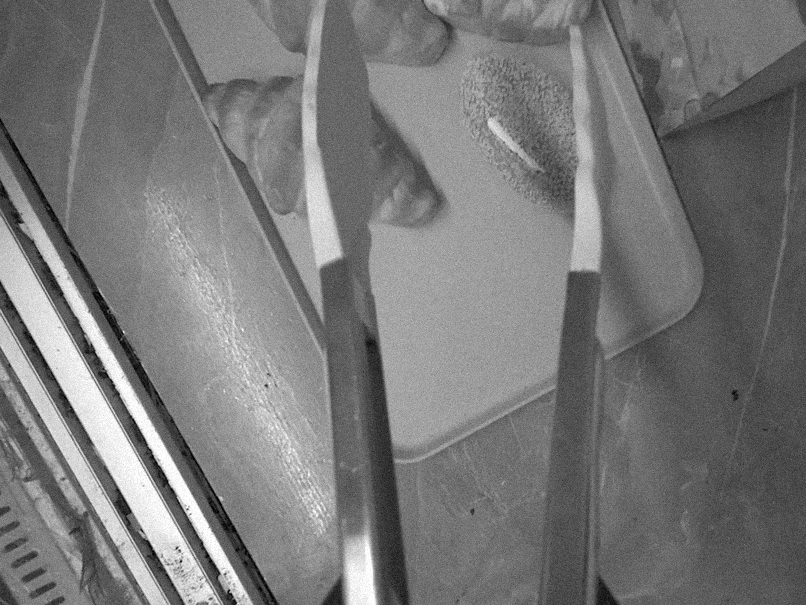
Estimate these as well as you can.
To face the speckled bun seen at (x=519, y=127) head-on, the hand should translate 3.6 centimetres to the right and 6.1 centimetres up.
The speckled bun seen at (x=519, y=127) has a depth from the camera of 28.3 centimetres.
